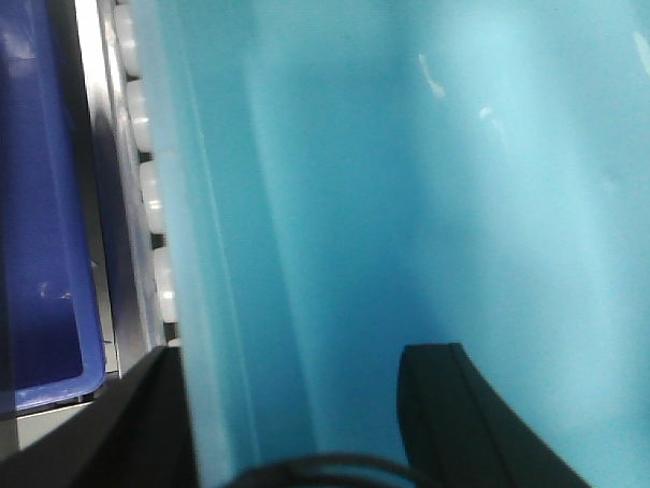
Does pixel (569, 14) fall at a range of less than 10 cm from the camera? Reply YES or NO. NO
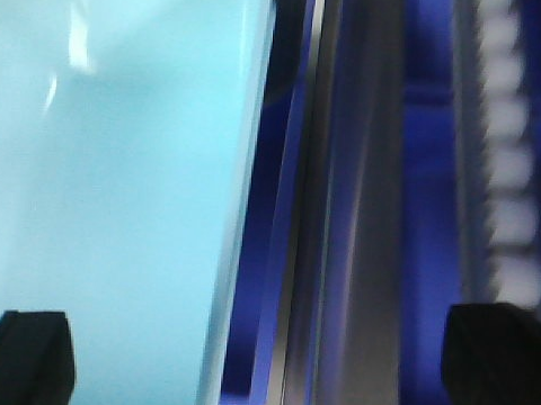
Does the brushed steel strip at (362, 223) fall at a range of less than 20 cm from the camera? Reply YES or NO. NO
